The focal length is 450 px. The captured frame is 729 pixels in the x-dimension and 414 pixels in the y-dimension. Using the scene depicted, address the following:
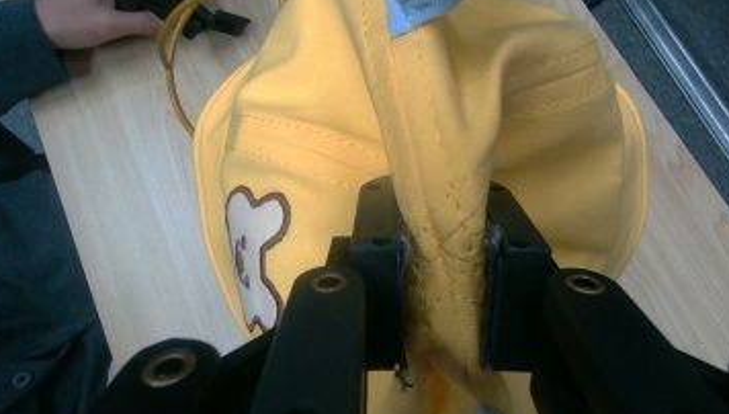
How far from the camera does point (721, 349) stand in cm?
40.6

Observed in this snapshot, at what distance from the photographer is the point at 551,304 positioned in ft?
0.228

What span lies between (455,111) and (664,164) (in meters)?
0.471

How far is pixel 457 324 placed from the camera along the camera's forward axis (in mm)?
87

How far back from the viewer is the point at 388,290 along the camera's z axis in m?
0.079

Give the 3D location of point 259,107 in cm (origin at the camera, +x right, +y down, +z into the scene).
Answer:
(-3.0, -2.9, 12.9)

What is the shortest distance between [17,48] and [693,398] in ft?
1.773

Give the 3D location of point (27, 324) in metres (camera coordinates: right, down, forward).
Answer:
(-0.326, 0.114, 0.449)

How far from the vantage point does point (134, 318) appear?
1.393 feet

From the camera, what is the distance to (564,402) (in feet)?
0.218

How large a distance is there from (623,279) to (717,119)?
3.225 feet

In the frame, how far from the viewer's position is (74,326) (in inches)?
18.13

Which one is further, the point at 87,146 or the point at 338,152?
the point at 87,146

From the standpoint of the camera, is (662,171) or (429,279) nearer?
(429,279)

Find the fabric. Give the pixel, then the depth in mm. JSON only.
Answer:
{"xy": [445, 246], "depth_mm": 84}

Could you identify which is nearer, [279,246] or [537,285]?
[537,285]

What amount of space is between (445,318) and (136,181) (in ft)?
1.449

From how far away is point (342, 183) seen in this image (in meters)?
0.117
